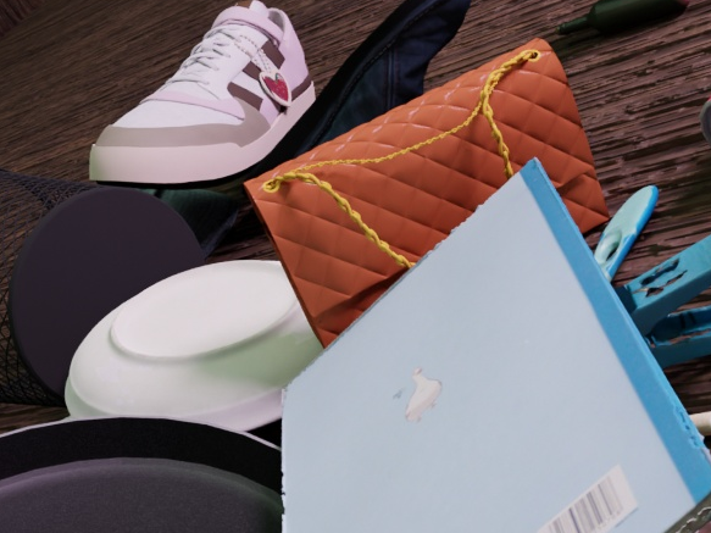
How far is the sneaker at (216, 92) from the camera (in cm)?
90.3
